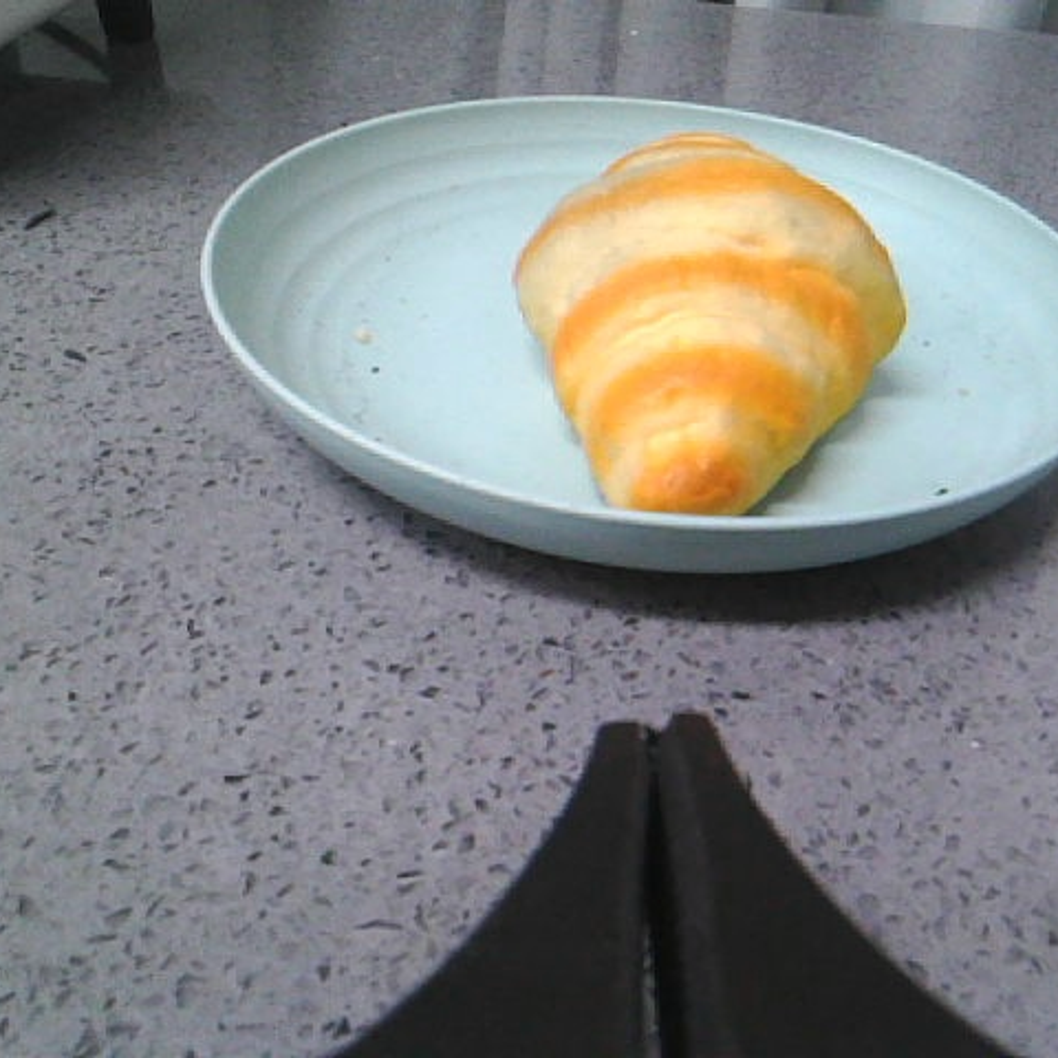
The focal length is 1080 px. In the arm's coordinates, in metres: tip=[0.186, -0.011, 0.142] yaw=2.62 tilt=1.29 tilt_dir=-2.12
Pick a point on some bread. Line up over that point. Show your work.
Bread: at (706, 309)
Where the gripper would land: (662, 992)
Gap right in the image: about 0.010 m
Gap up in the image: about 0.112 m
Image right, in the arm's axes = (cos(yaw), sin(yaw)) = (cos(2.62), sin(2.62)) = (-0.867, 0.498)
Image up, in the arm's axes = (-sin(yaw), cos(yaw)) = (-0.498, -0.867)
Move = gap right * image right + gap up * image up = 0.010 * (-0.867, 0.498) + 0.112 * (-0.498, -0.867) = (-0.064, -0.092) m
New position = tip + move = (0.186, -0.011) + (-0.064, -0.092) = (0.122, -0.103) m
Distance to move = sqrt((-0.064)^2 + (-0.092)^2) = 0.112 m
Lined up before moving (within 0.02 m)? 0.112 >= 0.02, so no
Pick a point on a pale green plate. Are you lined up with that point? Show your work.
Pale green plate: at (355, 289)
Where the gripper would land: (662, 992)
Gap right in the image: about -0.072 m
Gap up in the image: about 0.173 m
Image right, in the arm's axes = (cos(yaw), sin(yaw)) = (cos(2.62), sin(2.62)) = (-0.867, 0.498)
Image up, in the arm's axes = (-sin(yaw), cos(yaw)) = (-0.498, -0.867)
Move = gap right * image right + gap up * image up = -0.072 * (-0.867, 0.498) + 0.173 * (-0.498, -0.867) = (-0.024, -0.186) m
New position = tip + move = (0.186, -0.011) + (-0.024, -0.186) = (0.162, -0.197) m
Distance to move = sqrt((-0.024)^2 + (-0.186)^2) = 0.188 m
Lined up (within 0.02 m)? 0.188 >= 0.02, so no
